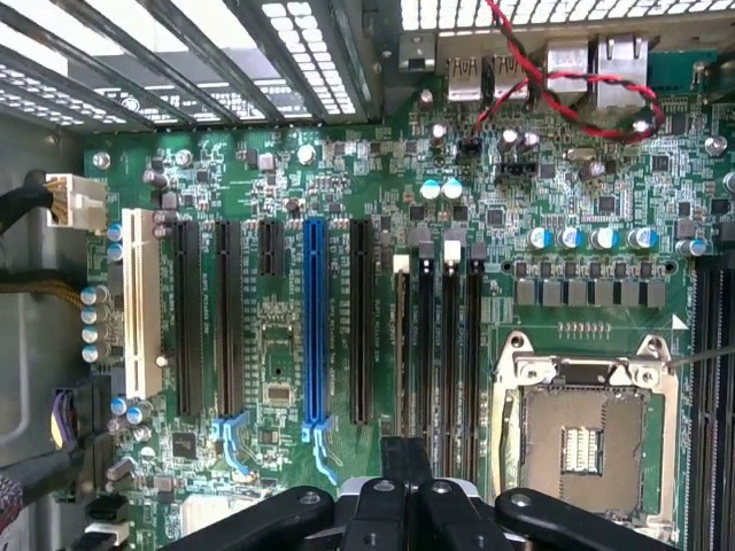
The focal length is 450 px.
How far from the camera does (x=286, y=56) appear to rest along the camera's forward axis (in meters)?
0.136

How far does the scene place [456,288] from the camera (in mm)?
194

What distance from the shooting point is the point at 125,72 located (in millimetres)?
151

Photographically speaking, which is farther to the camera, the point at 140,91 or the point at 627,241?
the point at 627,241

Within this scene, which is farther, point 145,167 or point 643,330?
point 145,167

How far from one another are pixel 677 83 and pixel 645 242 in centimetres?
6.5

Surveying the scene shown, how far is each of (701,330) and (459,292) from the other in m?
0.100

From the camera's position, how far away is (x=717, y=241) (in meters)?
0.184

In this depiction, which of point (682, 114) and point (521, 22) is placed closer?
point (521, 22)

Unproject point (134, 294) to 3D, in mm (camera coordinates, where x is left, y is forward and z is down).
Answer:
(104, 202, 6)

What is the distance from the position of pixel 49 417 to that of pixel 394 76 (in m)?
0.217

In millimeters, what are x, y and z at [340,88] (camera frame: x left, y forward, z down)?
(9, 161, -69)

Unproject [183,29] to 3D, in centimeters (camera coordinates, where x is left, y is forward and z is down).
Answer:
(4.9, 12.1, -6.8)

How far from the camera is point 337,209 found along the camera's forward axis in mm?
203

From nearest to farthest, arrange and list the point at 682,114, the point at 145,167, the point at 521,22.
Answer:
the point at 521,22 < the point at 682,114 < the point at 145,167

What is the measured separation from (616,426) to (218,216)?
0.200 metres

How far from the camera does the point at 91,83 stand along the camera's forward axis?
159 millimetres

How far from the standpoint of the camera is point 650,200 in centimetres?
18.8

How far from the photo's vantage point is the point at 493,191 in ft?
0.642

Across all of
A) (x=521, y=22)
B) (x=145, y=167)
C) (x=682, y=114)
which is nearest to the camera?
(x=521, y=22)

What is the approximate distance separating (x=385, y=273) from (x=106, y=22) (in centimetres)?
13.2

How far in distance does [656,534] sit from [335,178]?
208 millimetres

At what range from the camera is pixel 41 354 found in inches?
7.94
